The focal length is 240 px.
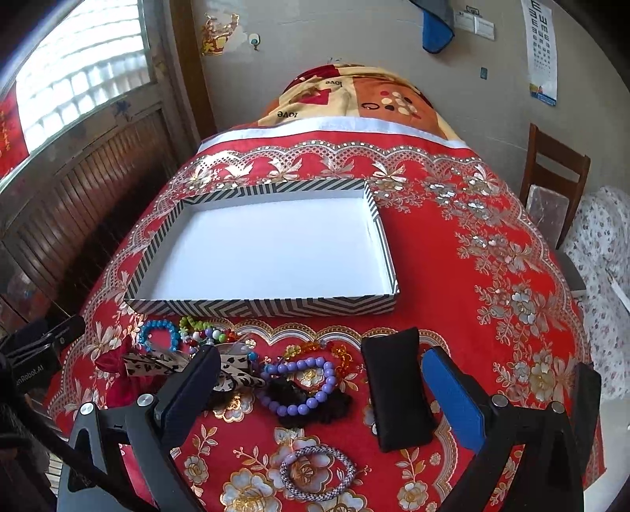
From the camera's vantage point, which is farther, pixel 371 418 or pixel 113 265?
pixel 113 265

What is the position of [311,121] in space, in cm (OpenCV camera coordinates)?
(-1.4, -37.6, 49.0)

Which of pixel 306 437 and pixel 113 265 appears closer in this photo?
pixel 306 437

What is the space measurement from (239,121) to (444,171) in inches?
30.39

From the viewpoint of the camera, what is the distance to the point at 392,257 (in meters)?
0.301

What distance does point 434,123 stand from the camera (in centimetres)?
51.3

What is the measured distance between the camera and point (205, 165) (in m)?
0.502

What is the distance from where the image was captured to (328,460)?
165 mm

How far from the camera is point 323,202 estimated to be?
14.90 inches

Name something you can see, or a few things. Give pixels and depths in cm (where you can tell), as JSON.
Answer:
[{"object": "red floral tablecloth", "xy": [453, 268], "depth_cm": 28.2}, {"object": "black-and-white striped shallow box", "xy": [260, 306], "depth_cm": 23.3}, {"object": "wooden chair", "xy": [553, 185]}]

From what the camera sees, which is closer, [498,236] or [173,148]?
[498,236]

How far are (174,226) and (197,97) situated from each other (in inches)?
26.28

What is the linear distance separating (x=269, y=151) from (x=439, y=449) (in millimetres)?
590

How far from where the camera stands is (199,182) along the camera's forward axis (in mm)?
485

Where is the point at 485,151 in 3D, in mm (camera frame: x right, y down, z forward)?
(673, -514, 695)

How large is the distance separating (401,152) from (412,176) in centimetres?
7.1

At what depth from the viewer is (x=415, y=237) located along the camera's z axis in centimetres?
32.3

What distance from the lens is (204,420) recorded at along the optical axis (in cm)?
18.9
